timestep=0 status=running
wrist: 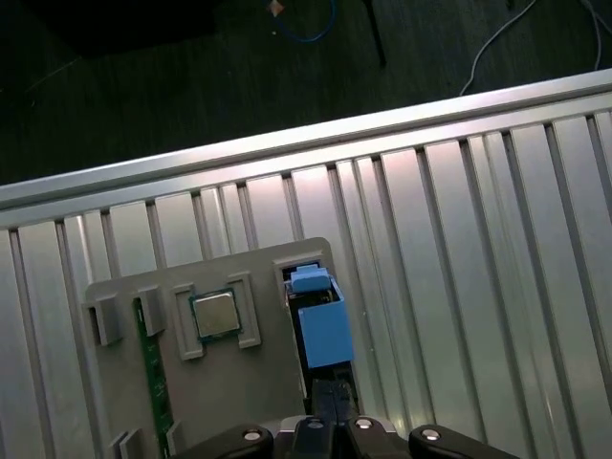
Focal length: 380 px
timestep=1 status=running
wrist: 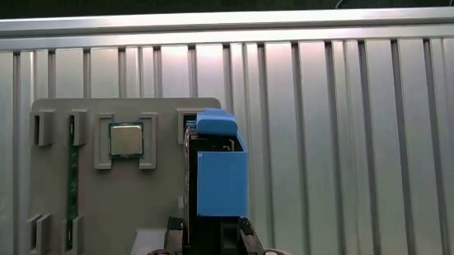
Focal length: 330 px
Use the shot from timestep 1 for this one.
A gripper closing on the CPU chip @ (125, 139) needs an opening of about 3.3 centimeters.
